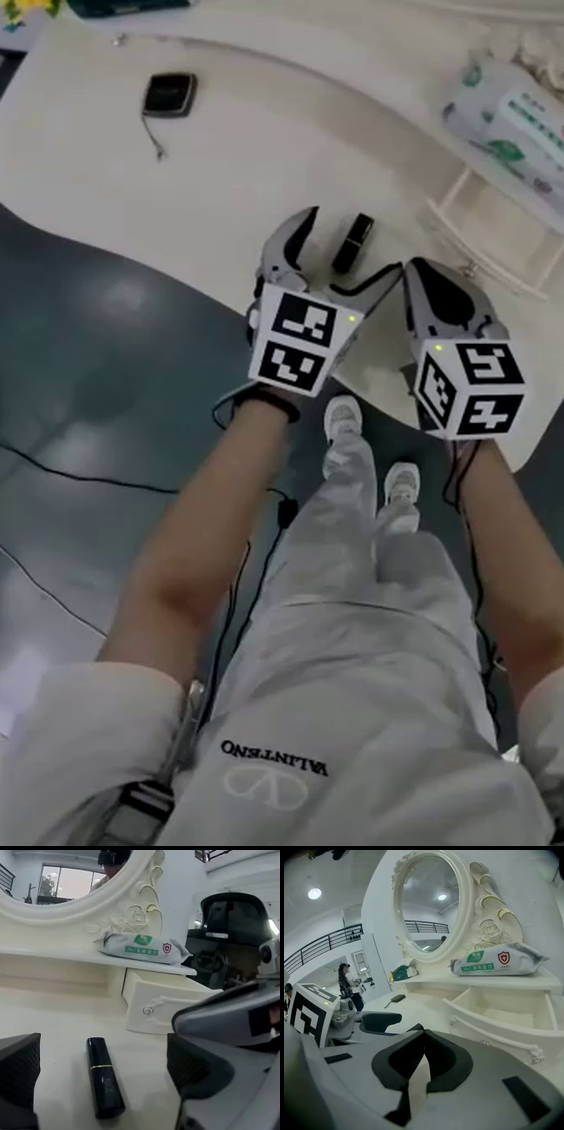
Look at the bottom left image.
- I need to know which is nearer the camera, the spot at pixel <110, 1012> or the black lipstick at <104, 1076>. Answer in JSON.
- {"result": "black lipstick at <104, 1076>"}
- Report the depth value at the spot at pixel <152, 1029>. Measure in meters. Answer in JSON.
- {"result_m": 0.189}
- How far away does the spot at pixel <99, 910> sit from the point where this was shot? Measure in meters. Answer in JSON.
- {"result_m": 0.260}
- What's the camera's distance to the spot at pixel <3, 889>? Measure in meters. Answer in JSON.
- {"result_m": 0.144}
